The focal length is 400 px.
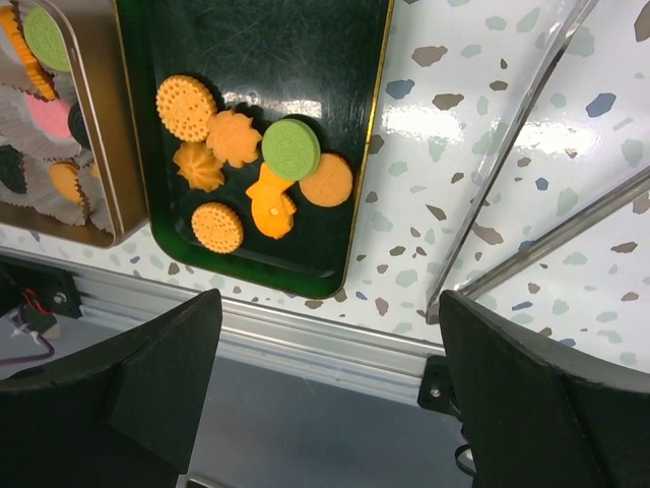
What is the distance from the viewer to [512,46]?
0.763ft

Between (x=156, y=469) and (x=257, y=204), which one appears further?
(x=257, y=204)

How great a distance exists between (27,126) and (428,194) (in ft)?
1.16

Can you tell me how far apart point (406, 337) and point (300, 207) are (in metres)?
0.16

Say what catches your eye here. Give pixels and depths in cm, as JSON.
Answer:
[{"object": "tray", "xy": [295, 61], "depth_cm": 26.6}]

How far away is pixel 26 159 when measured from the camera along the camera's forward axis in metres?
0.35

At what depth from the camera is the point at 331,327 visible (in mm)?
396

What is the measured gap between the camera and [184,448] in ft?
0.36

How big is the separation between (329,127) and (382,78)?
0.05 m

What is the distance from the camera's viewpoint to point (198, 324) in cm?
12.2

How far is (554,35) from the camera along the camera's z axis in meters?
0.23

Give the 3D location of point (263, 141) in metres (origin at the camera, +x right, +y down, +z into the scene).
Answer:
(-0.051, -0.079, 0.292)

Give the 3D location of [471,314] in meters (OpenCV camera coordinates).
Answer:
(0.040, 0.019, 0.116)

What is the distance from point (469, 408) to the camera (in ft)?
0.38

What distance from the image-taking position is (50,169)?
36.2 centimetres

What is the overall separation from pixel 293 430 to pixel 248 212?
0.30m

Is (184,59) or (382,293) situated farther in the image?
(382,293)
